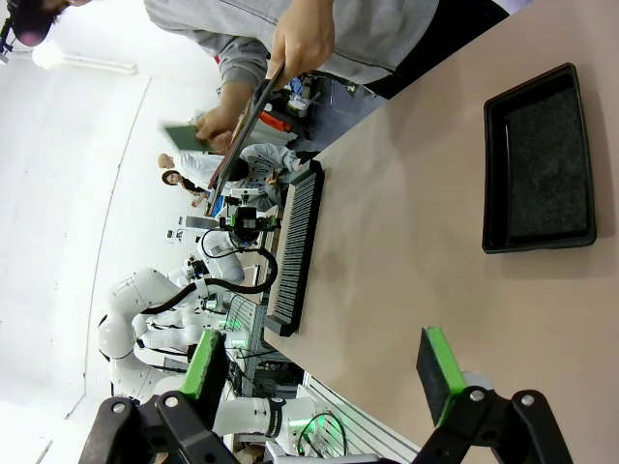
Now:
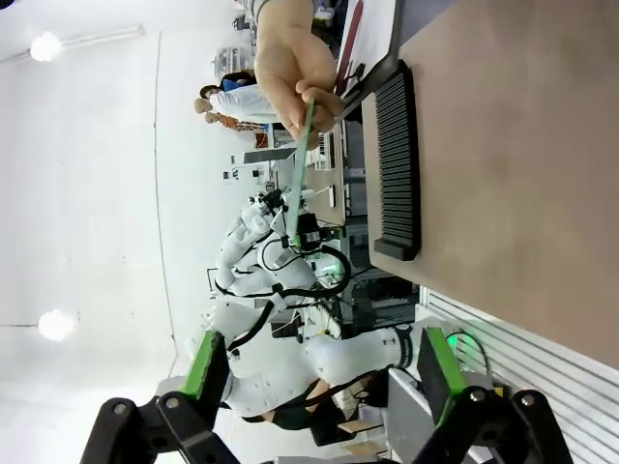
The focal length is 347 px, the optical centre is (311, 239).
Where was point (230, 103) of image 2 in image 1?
[191, 167]
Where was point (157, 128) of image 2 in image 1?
[120, 169]
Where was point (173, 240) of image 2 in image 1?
[107, 281]
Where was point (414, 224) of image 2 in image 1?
[295, 305]
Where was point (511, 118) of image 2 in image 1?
[376, 223]
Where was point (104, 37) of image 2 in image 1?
[101, 64]
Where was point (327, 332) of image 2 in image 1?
[225, 399]
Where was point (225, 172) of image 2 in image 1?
[170, 231]
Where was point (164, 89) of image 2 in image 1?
[138, 134]
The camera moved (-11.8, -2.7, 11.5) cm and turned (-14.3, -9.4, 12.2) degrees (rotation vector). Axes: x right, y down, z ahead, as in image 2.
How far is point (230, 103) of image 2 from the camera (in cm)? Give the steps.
Match in image 1: (191, 167)
Lens distortion: too large to triangulate
Estimated depth ≈ 309.6 cm
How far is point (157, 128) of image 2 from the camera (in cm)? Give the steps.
Match in image 1: (120, 169)
Lens distortion: too large to triangulate
Estimated depth ≈ 483.6 cm
